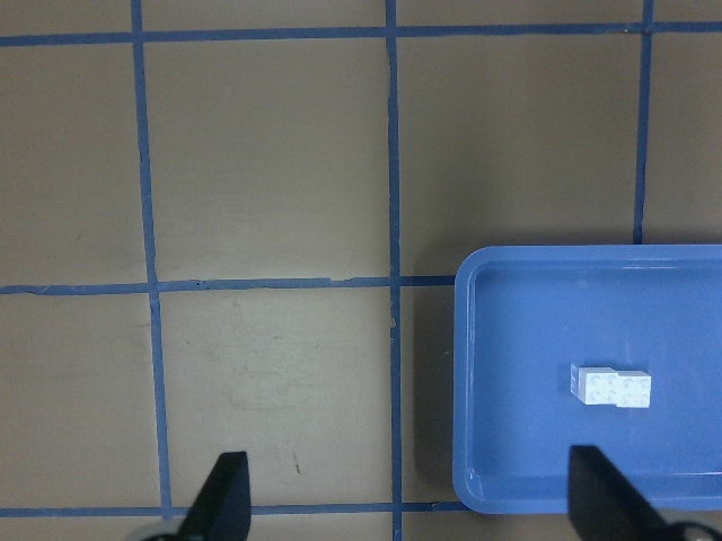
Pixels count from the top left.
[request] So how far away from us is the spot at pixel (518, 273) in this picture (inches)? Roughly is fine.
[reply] Roughly 20 inches.
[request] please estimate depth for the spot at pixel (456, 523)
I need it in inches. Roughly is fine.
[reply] Roughly 22 inches.
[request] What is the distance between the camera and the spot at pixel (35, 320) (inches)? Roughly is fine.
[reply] Roughly 21 inches.
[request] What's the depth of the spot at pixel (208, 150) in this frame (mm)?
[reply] Roughly 508 millimetres.
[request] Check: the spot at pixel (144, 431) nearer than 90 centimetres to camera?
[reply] Yes.
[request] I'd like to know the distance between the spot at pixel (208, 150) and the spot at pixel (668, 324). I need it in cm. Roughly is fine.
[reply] Roughly 49 centimetres.
